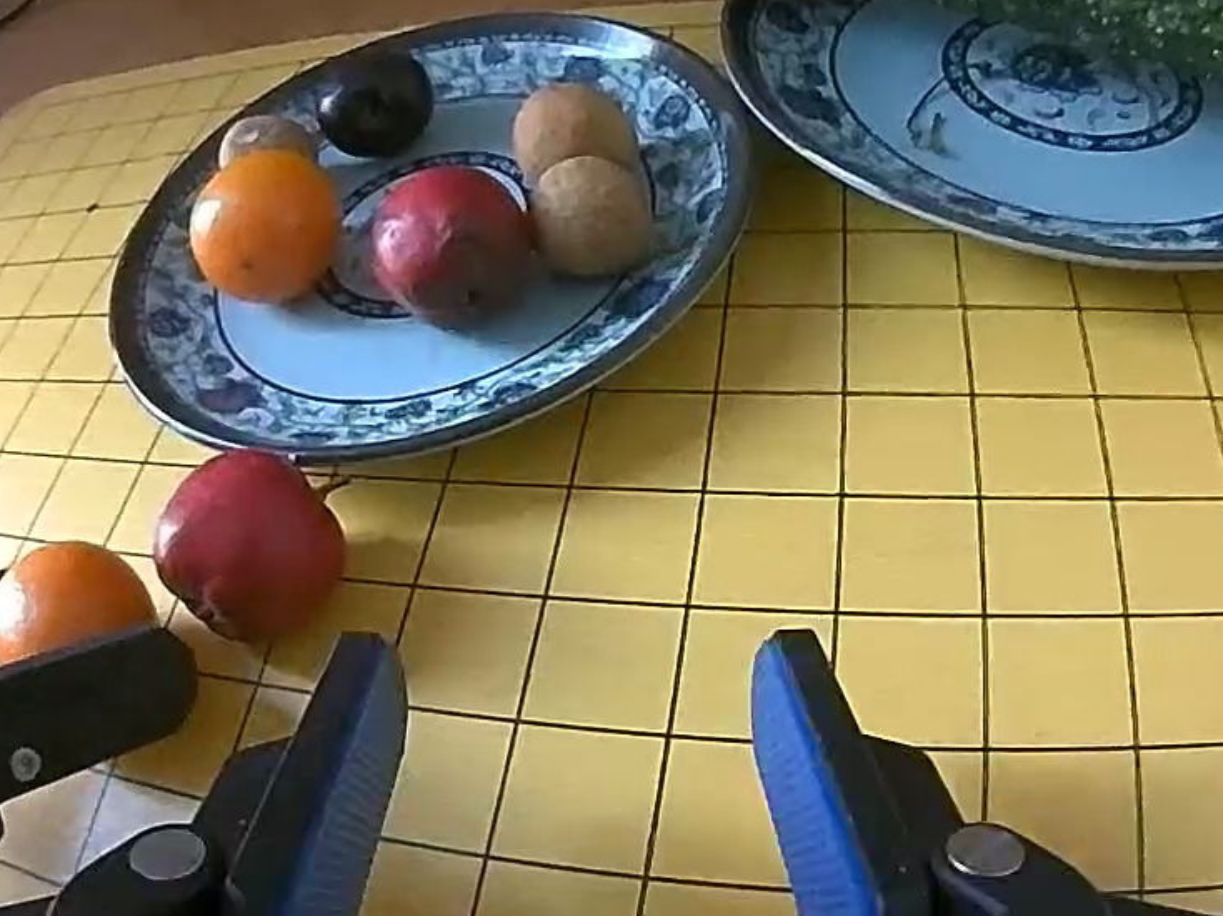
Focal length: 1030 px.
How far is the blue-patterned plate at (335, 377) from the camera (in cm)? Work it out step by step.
Real span ≈ 14.5 cm
Edges: (118, 361), (742, 117)
Span in pixels = √((742 - 118)² + (361 - 117)²) = 670 px
Depth = focal length × real span / span in pixels = 1030 × 14.5 / 670 = 22.3 cm
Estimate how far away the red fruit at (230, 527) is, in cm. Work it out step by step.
Real span ≈ 3.1 cm
Edges: (182, 480), (317, 614)
Span in pixels = √((317 - 182)² + (614 - 480)²) = 190 px
Depth = focal length × real span / span in pixels = 1030 × 3.1 / 190 = 16.8 cm
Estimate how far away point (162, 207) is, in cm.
24.1
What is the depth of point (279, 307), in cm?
22.3
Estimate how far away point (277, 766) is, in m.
0.091
